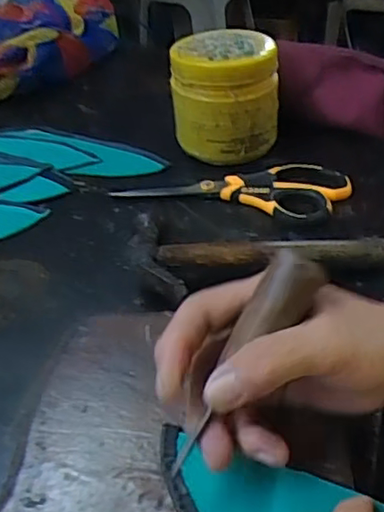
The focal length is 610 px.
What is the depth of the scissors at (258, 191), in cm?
54.0
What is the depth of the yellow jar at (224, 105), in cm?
57.3
